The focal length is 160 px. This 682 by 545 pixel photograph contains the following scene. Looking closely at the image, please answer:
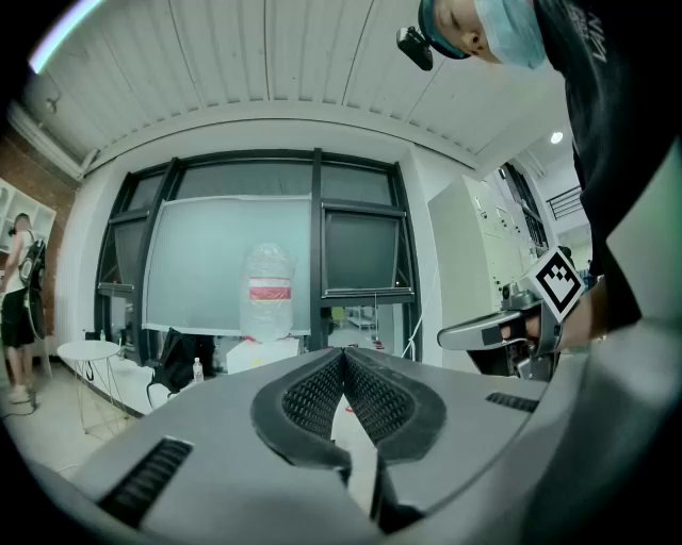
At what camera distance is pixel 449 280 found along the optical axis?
3.648 feet

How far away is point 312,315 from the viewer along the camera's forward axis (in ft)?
4.098

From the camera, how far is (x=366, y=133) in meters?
1.380

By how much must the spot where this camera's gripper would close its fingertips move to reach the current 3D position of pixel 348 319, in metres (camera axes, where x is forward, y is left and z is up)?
(1.391, -0.089, -0.410)

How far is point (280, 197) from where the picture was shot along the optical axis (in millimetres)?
1408

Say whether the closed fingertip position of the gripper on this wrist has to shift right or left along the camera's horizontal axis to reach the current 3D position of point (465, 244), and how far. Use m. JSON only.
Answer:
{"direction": "right", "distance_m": 0.884}

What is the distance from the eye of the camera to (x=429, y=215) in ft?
4.310

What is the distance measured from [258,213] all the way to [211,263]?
0.614m

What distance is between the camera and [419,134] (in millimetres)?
1486

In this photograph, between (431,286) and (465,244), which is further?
(431,286)

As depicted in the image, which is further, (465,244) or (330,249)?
(330,249)

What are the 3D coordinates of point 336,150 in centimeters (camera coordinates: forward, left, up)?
(158.0, 3.0, 137.1)

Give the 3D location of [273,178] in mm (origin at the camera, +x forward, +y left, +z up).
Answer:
(1454, 669, 955)

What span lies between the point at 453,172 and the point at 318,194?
65.74 inches

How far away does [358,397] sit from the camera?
8.7 cm

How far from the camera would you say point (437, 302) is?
47.86 inches

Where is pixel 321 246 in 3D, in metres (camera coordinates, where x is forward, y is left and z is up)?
(1.366, 0.150, 0.215)

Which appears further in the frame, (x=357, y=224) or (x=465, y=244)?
(x=357, y=224)

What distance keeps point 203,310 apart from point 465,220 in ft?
7.196

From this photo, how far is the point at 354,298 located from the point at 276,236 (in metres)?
0.872

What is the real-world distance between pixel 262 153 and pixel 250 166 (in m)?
0.192

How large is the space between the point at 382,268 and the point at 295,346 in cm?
114.4

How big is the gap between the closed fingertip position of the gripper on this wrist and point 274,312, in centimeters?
69.3

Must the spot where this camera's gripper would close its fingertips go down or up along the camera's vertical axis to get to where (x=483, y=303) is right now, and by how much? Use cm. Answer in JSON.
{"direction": "down", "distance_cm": 15.3}

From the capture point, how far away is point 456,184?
0.991 metres
